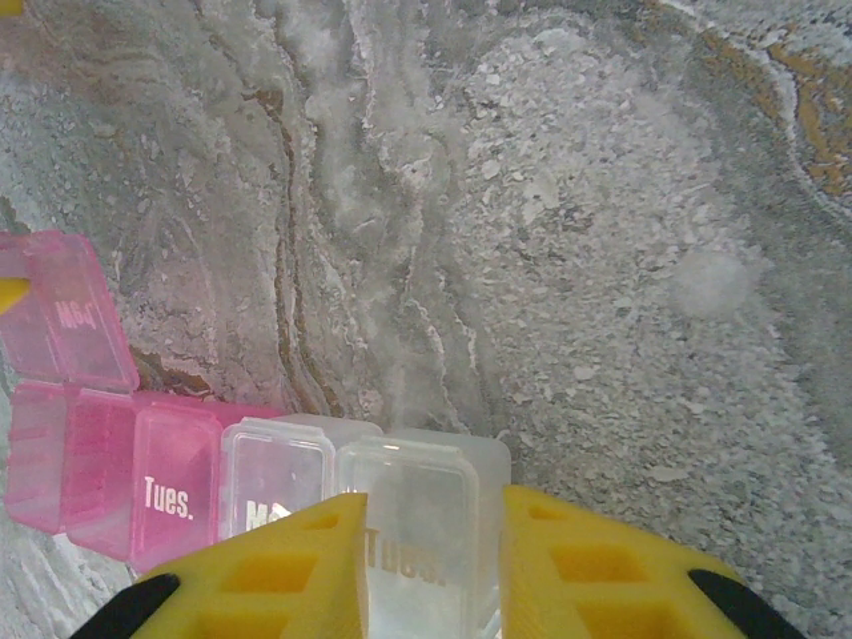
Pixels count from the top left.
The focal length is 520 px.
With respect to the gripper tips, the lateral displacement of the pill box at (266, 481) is 3 centimeters to the left.
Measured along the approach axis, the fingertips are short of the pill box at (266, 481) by 1 centimeter.
